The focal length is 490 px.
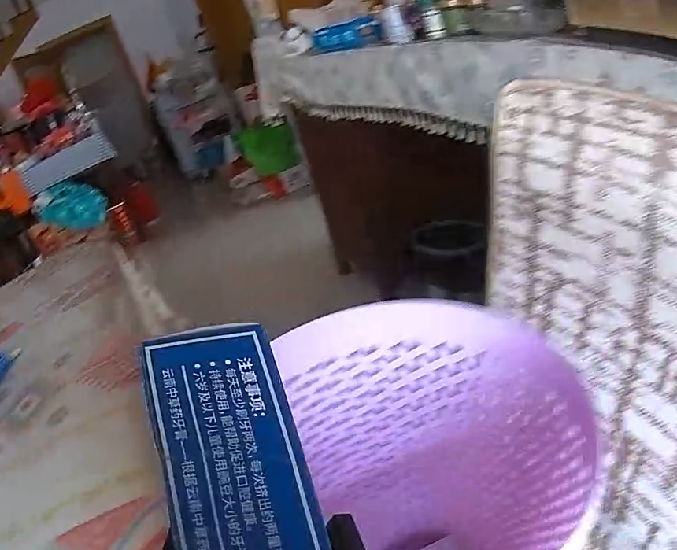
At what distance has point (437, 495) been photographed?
14.31 inches

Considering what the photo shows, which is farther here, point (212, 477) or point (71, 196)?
point (71, 196)

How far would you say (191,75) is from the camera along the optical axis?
12.293ft

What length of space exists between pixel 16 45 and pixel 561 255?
534.7 centimetres

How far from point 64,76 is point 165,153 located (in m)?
1.407

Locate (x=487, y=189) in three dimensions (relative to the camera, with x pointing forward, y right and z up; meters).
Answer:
(1.716, 0.549, 0.335)

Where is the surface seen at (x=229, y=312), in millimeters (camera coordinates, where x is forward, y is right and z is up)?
(1949, -446, -151)

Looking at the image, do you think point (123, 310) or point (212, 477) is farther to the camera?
point (123, 310)

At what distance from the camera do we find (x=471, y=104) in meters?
0.881

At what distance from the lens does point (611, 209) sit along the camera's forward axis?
1.157 ft

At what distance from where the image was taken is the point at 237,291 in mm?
2103

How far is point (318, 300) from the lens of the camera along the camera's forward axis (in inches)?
73.55

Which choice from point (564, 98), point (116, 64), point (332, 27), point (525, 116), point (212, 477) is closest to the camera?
point (212, 477)

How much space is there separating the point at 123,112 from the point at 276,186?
2.516 metres

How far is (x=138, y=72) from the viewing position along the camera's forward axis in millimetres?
4434

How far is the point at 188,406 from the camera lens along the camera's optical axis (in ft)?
0.384

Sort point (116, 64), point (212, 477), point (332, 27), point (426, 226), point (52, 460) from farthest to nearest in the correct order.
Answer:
point (116, 64)
point (426, 226)
point (332, 27)
point (52, 460)
point (212, 477)

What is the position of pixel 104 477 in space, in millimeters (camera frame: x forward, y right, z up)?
(250, -142, -119)

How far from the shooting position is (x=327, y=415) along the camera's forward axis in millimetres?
333

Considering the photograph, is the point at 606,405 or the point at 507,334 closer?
the point at 507,334

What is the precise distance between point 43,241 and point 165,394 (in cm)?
281.9

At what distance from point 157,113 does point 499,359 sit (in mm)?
4214

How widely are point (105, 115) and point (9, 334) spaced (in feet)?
15.482
